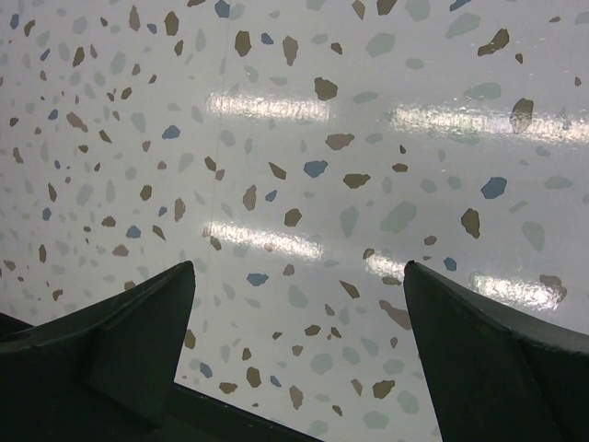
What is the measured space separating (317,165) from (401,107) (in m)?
0.071

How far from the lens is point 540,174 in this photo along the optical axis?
0.219m

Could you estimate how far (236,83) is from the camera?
0.932 ft

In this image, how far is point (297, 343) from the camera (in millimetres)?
294

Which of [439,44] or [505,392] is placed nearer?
[505,392]

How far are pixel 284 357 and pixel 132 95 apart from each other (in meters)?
0.266

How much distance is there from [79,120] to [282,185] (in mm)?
224

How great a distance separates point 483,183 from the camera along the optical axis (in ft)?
0.759

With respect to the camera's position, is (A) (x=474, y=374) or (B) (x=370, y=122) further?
(B) (x=370, y=122)

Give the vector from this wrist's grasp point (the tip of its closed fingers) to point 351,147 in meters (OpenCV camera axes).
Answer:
(0.036, -0.074, 0.109)

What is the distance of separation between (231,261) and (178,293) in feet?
0.589

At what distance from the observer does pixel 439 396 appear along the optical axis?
11.1 cm

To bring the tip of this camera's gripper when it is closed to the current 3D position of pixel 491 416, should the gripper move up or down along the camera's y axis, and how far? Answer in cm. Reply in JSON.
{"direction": "down", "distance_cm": 2.5}

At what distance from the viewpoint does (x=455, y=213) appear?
0.240 meters

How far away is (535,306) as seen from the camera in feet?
0.752

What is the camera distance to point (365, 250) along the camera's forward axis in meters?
0.264

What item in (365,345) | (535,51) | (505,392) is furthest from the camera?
(365,345)

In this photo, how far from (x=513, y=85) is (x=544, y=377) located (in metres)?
0.210

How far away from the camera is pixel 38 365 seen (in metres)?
0.061

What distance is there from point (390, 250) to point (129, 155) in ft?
0.816

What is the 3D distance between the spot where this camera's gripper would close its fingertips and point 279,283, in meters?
0.147

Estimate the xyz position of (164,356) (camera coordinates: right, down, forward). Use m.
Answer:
(-0.044, 0.042, 0.115)

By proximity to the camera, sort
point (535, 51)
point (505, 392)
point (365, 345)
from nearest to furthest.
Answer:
point (505, 392), point (535, 51), point (365, 345)

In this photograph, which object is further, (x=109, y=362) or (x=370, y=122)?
(x=370, y=122)

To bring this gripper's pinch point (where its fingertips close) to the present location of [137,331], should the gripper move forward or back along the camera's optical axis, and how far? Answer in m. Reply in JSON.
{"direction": "back", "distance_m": 0.052}

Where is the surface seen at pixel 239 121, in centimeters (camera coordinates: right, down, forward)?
(-4.9, -8.4, 28.8)

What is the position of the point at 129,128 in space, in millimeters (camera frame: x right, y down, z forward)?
(-158, -90, 328)
